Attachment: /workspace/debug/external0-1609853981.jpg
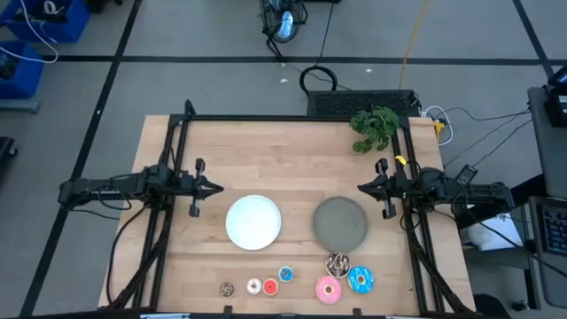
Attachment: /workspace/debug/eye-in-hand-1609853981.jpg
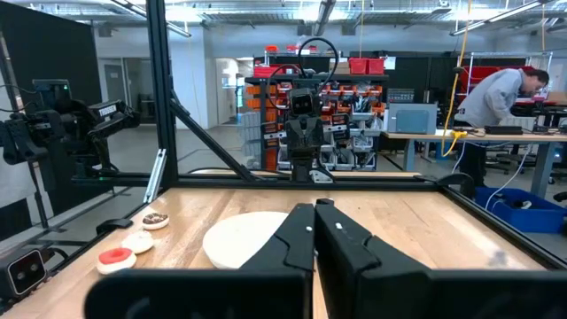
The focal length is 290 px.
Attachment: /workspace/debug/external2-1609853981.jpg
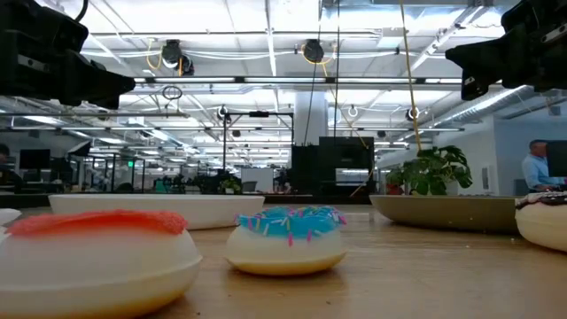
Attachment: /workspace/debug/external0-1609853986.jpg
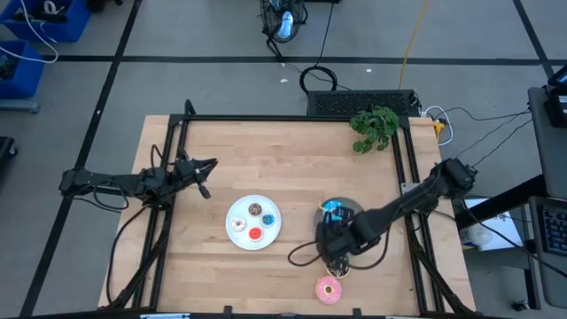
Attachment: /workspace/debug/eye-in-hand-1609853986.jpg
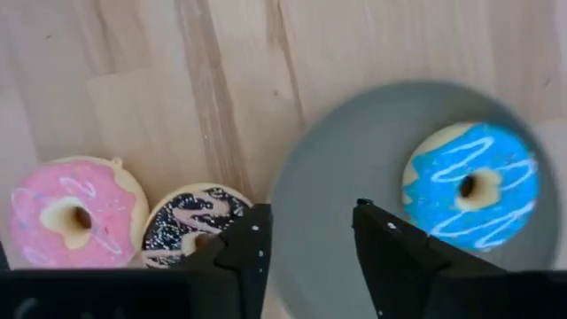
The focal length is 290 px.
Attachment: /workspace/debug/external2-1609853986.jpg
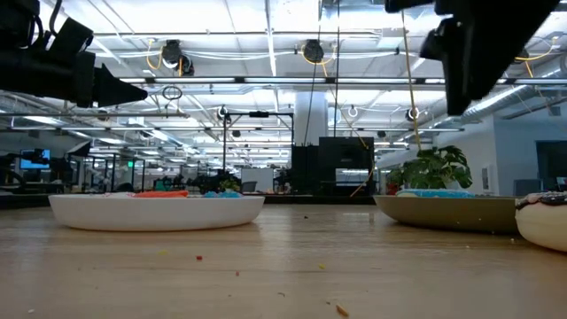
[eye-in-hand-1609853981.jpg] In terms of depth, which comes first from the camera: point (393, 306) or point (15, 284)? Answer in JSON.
{"estimate": "point (393, 306)"}
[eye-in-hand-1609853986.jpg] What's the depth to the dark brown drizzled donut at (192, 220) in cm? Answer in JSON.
{"estimate_cm": 17.8}
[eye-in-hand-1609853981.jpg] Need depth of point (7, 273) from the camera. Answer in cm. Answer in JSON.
{"estimate_cm": 33.0}
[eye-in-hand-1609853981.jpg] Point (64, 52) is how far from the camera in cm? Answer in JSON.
{"estimate_cm": 233.1}
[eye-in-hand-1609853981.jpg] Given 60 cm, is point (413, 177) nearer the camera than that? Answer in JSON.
{"estimate": false}
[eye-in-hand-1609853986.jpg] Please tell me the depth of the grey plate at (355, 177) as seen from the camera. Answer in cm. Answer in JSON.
{"estimate_cm": 20.3}
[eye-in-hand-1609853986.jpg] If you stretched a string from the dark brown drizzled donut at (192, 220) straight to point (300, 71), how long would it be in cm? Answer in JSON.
{"estimate_cm": 12.2}
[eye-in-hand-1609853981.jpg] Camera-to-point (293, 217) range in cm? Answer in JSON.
{"estimate_cm": 8.9}
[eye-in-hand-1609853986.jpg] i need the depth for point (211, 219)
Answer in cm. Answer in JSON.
{"estimate_cm": 17.8}
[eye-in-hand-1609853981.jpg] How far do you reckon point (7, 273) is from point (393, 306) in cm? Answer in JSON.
{"estimate_cm": 45.5}
